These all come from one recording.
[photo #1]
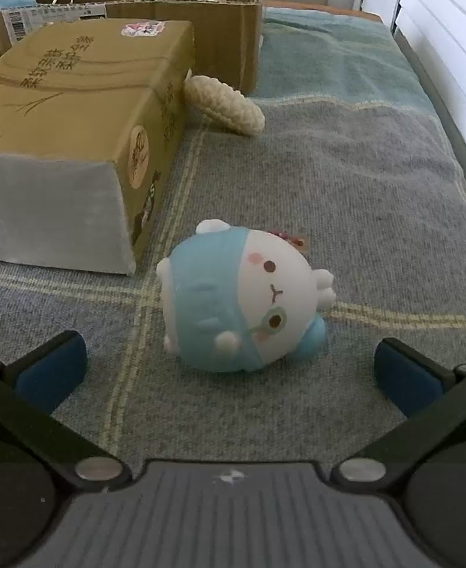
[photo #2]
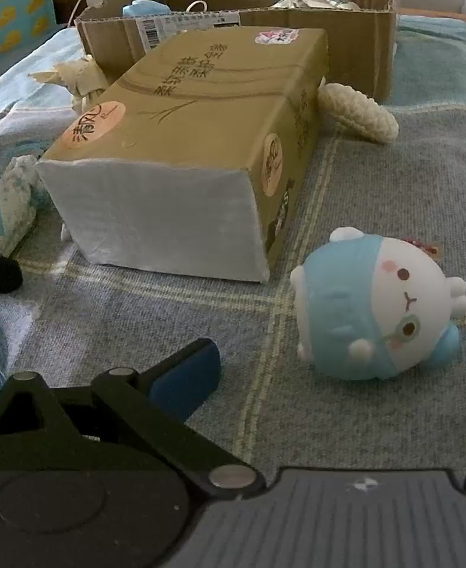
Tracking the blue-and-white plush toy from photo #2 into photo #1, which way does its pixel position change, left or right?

left

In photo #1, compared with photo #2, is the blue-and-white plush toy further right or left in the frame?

left

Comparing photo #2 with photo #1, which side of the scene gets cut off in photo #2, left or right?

right

